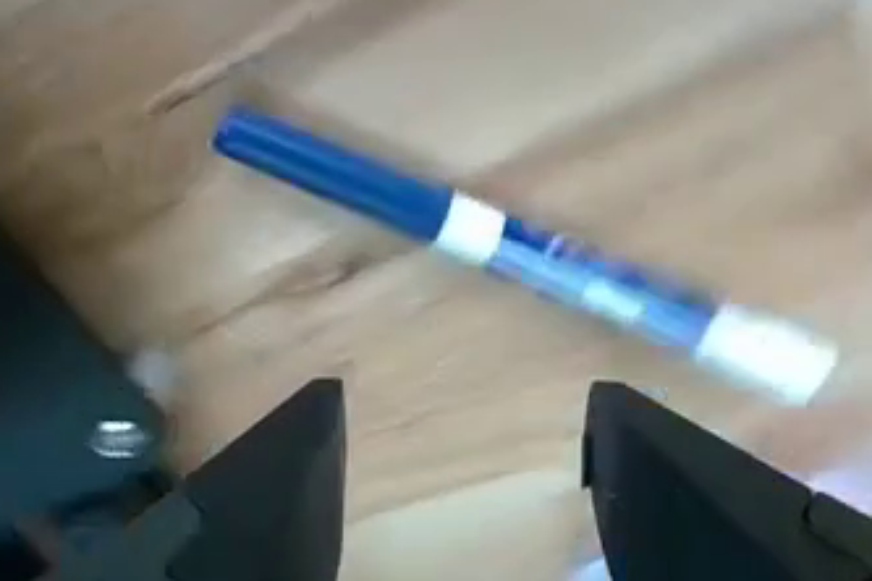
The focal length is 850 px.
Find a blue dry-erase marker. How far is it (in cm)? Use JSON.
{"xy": [737, 338], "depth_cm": 18.2}
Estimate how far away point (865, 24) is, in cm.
14.7
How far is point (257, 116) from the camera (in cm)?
16.1
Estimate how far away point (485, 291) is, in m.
0.182
